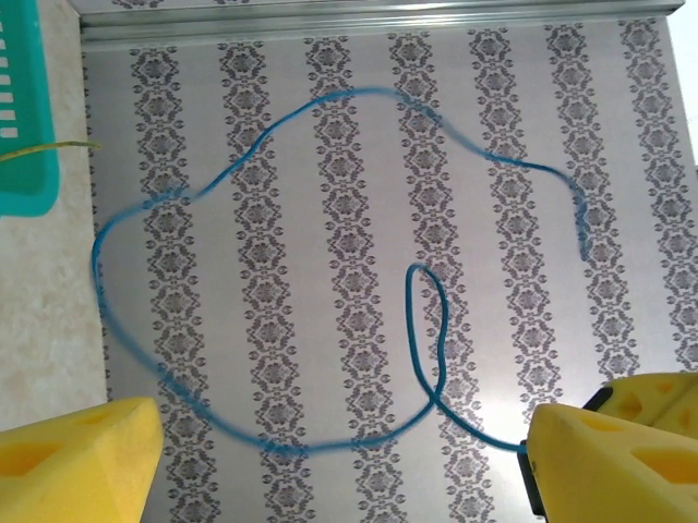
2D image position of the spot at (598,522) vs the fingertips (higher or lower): lower
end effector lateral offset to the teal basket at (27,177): left by 7.6 inches
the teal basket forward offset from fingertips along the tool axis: 7.3 inches
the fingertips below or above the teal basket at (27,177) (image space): below
